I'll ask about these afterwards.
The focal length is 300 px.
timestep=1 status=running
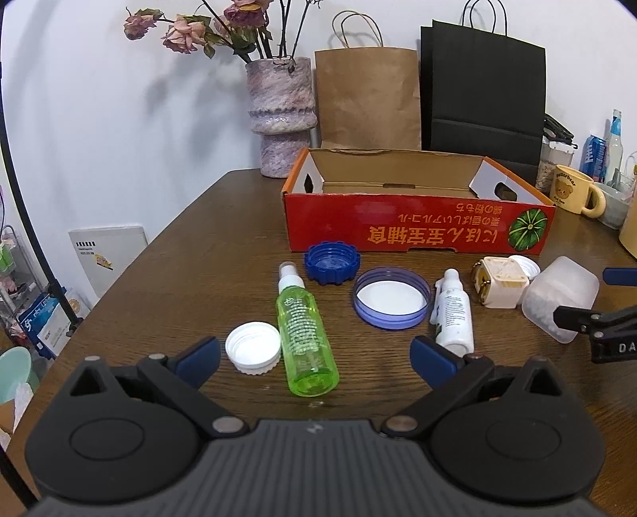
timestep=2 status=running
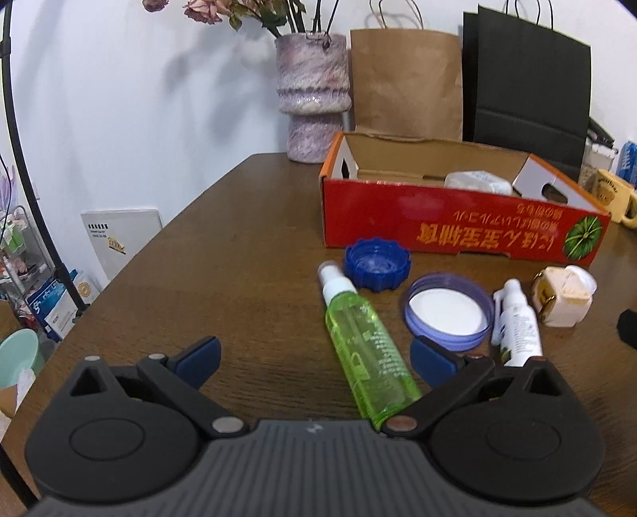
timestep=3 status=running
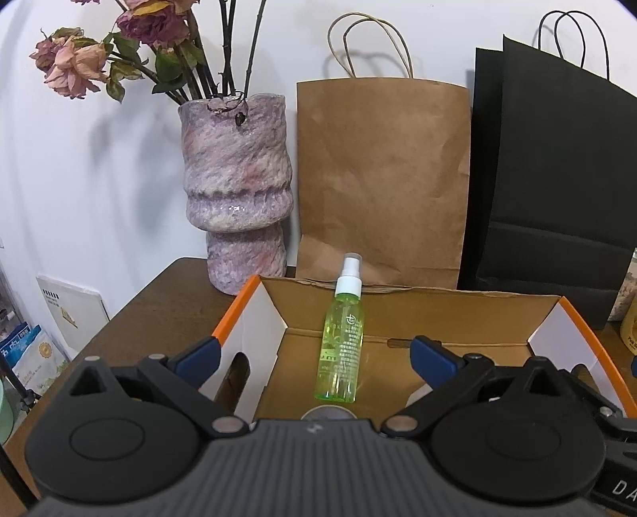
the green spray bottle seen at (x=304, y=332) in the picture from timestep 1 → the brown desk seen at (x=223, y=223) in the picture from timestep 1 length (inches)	10.9
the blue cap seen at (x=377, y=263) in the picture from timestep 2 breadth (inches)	2.1
